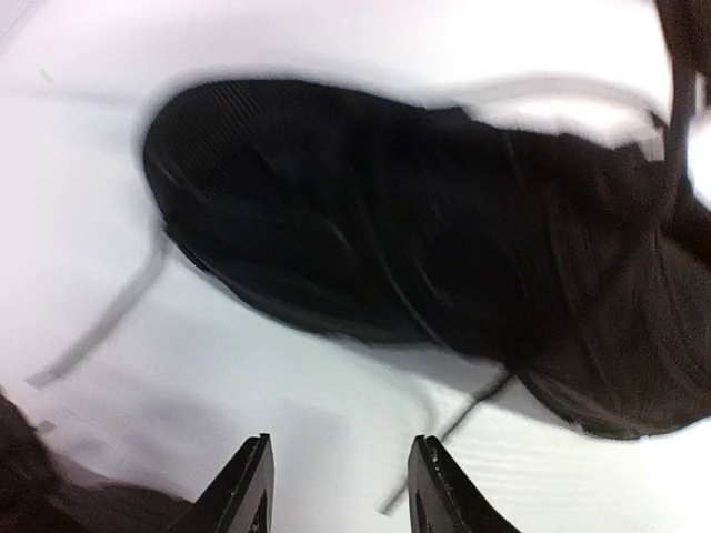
Checking the surface at (473, 106) against the surface at (182, 440), the farther from the camera turns out to be the surface at (473, 106).
Depth-wise, of the surface at (302, 232) and the surface at (627, 359), the nearer is the surface at (627, 359).
The z-distance from the camera to the surface at (636, 448) is 14.9 centimetres.
In camera coordinates, the surface at (42, 193) has a depth of 19.5 centimetres.
Measured point to point, the surface at (636, 448) and the surface at (182, 440) are 23.9 centimetres apart.
The camera is separated from the surface at (122, 247) by 18.3 centimetres.
